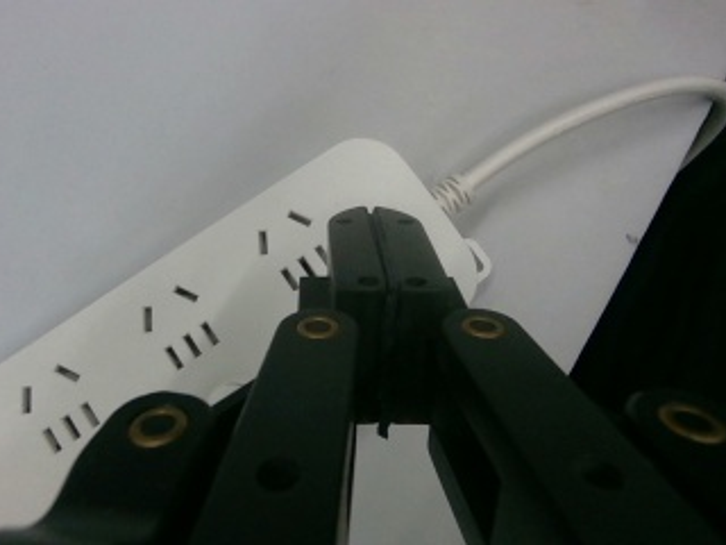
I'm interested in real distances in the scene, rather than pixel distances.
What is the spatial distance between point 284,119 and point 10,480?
0.151 meters

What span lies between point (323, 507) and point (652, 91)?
0.198m

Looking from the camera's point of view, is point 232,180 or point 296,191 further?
point 232,180

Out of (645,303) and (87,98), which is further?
(645,303)

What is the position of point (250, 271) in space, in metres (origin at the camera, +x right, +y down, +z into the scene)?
(-0.035, 0.000, 0.152)

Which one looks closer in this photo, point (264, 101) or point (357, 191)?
point (357, 191)

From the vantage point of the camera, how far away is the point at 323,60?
0.652ft

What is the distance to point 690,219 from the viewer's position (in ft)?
0.784

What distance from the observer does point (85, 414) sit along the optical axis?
141 mm

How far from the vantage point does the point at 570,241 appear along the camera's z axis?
0.636ft

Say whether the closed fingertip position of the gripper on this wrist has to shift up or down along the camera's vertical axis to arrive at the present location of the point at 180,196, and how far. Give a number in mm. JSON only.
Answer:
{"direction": "up", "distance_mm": 31}

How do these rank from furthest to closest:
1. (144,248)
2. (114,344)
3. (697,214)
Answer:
(697,214), (144,248), (114,344)

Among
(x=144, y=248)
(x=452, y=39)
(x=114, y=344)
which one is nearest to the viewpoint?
(x=114, y=344)

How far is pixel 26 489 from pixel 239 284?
0.084 meters

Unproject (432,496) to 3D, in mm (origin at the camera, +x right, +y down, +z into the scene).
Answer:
(24, 78, 173)

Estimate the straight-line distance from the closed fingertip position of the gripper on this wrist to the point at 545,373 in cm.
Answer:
5.0

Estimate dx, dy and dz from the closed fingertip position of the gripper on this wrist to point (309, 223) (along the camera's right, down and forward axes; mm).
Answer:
(-21, -18, 44)

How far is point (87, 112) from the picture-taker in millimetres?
188

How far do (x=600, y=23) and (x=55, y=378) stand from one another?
0.245m

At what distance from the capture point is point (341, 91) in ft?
0.646

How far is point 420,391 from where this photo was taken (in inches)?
3.45

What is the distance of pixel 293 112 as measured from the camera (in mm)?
194

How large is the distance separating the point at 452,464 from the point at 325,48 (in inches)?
6.86

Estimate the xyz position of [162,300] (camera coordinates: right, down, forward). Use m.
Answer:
(-0.062, 0.009, 0.148)

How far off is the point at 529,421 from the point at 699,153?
0.891 feet

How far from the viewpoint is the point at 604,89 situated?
0.206m

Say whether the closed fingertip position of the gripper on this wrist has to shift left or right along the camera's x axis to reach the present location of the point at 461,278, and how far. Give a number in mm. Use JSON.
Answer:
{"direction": "right", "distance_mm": 27}
